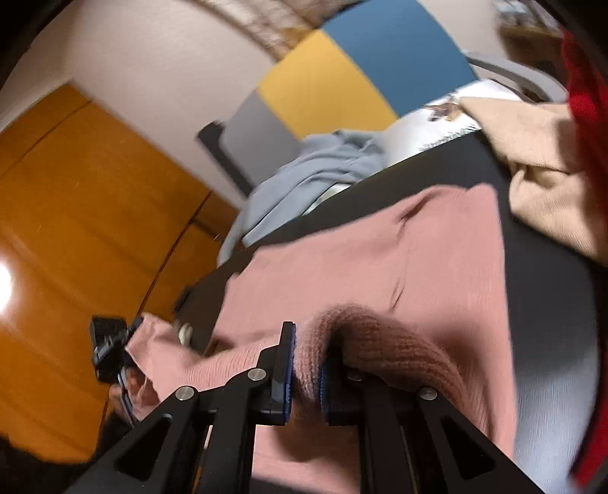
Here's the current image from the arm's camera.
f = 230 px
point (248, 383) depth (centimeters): 7.2
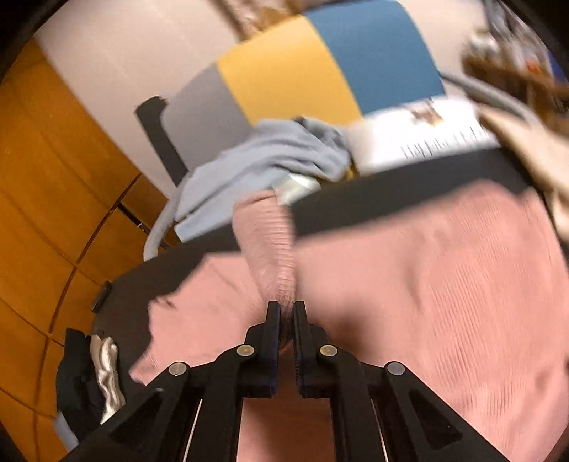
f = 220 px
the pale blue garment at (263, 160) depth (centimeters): 58.6
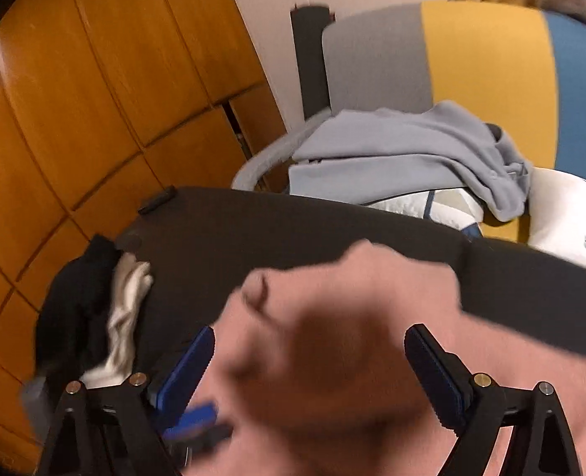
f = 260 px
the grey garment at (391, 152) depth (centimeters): 51.5
